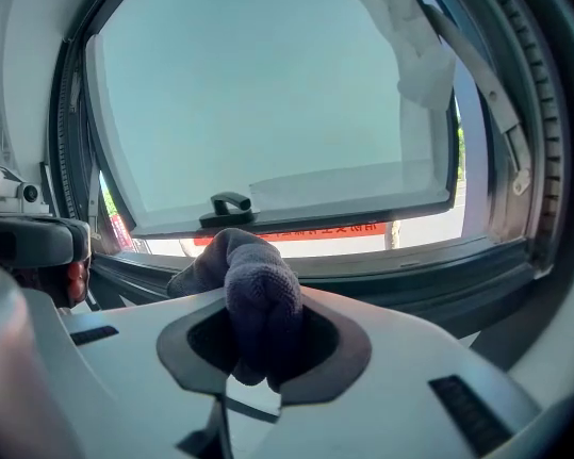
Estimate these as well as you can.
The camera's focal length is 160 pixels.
The range from the camera to the cloth at (251, 281) is 7.3 centimetres.
From the lens, point (246, 344) is about 8.0 centimetres away.
Comparing point (315, 88) with point (299, 298), the object at greater depth is point (315, 88).
The distance of point (299, 298) from the cloth at (251, 281) is about 2.8 centimetres.
